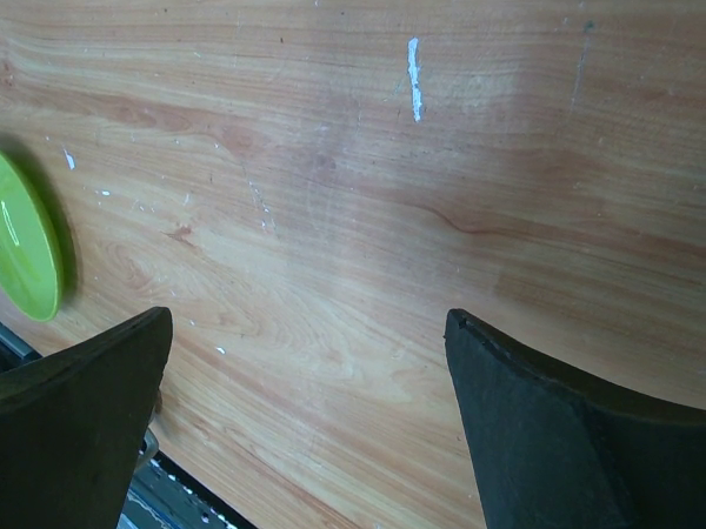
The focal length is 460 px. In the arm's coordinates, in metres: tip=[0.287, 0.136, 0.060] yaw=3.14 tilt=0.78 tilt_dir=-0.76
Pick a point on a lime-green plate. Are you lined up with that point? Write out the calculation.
Lime-green plate: pixel (8, 219)
Where the gripper would land if lowered vertically: (379, 274)
Error right in the image ≈ -0.353 m
Error up in the image ≈ -0.033 m (measured parallel to the ground, though from here the point appears above the landing spot)
Image right, in the arm's axes = (cos(yaw), sin(yaw)) = (cos(3.14), sin(3.14)) = (-1.000, 0.002)
Image up, in the arm's axes = (-sin(yaw), cos(yaw)) = (-0.002, -1.000)
Move = error right · image right + error up · image up = -0.353 · (-1.000, 0.002) + (-0.033) · (-0.002, -1.000) = (0.353, 0.032) m
Target = tip + move = (0.287, 0.136) + (0.353, 0.032) = (0.640, 0.168) m
Distance to move = √(0.353² + 0.032²) = 0.354 m
Lined up (within 0.02 m)? 0.354 ≥ 0.02, so no
